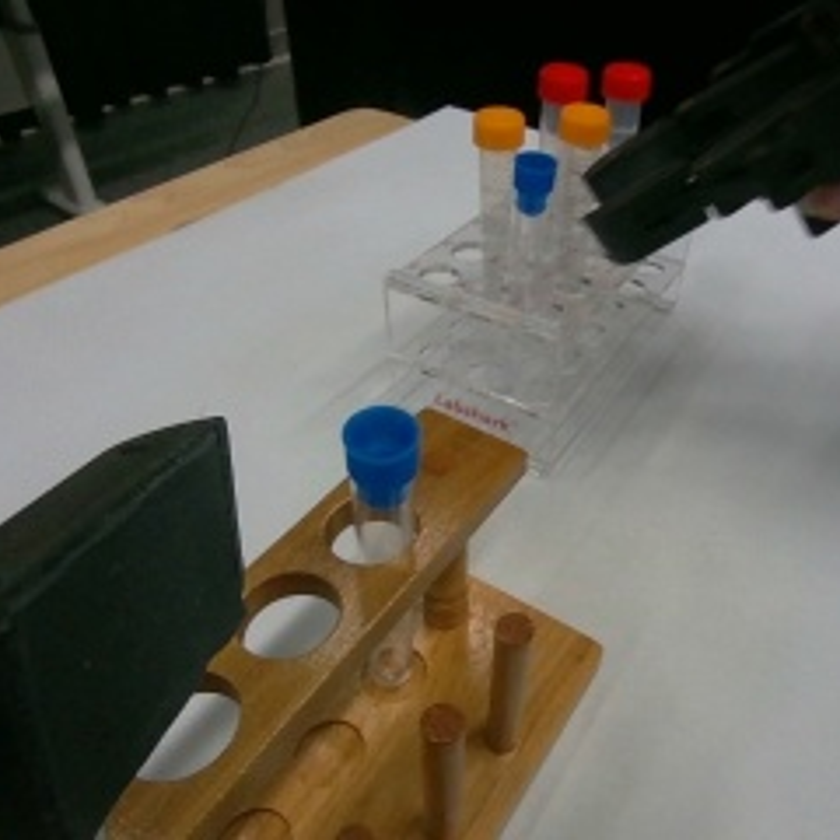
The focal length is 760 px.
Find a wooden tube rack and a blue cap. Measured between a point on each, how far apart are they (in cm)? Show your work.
Wooden tube rack: pixel (316, 771), depth ≈ 21.0 cm
Blue cap: pixel (383, 432), depth ≈ 16.5 cm
Gap in the image plane ≈ 9.9 cm
Depth gap = 21.0 − 16.5 = 4.5 cm
Total distance = √(gap in the image plane² + depth gap²) = √(9.9² + 4.5²) = 10.9 cm
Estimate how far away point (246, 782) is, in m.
0.14
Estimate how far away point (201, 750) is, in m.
0.23
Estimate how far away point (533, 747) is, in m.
0.22
